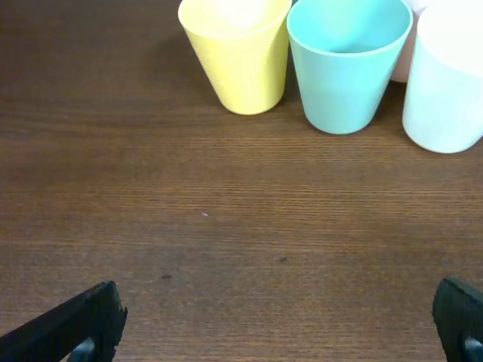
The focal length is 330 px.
[request] Would a sideways shift to the camera's left take the gripper away from or toward the yellow cup at x=221, y=25?
[reply] toward
[request] On which side of the teal cup at x=348, y=33, left or right as the camera sees it, should a brace go so it doesn't tip when the gripper pushes it sideways?
[reply] right
[request] With the camera held level facing south, which way from centre lies the teal cup at x=348, y=33, west or east?
[reply] west
